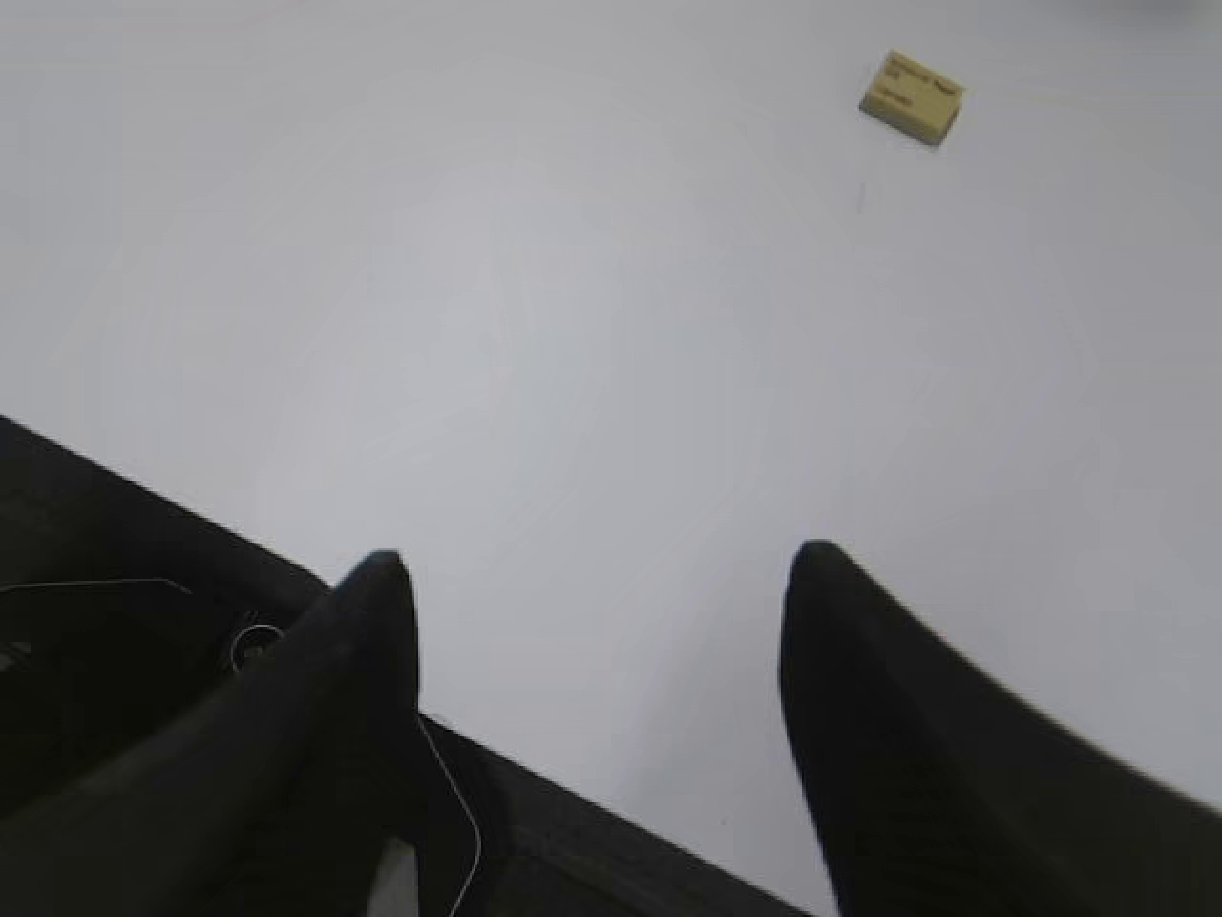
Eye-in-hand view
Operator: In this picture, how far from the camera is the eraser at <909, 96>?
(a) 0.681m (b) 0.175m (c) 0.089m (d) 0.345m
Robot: (d)
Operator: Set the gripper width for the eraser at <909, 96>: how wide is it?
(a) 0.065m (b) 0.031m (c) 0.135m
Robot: (b)
